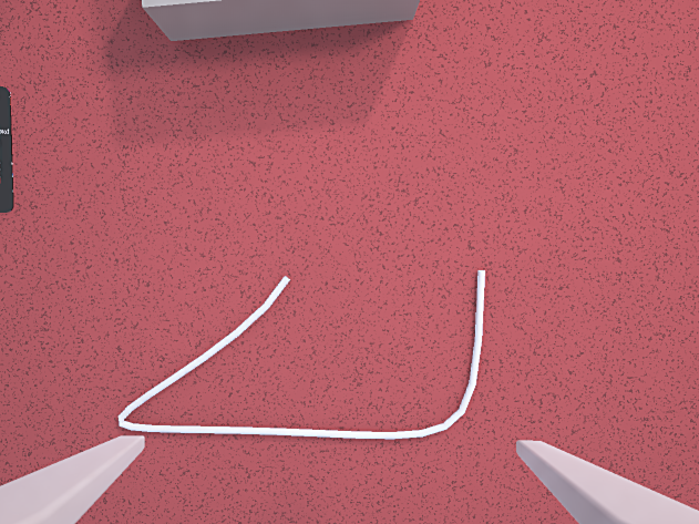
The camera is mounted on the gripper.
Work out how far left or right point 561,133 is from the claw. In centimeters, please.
9.8 cm to the right.
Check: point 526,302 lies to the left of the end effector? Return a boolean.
False
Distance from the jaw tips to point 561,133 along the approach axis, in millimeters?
77 mm.
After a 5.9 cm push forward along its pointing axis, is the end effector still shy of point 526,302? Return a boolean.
True
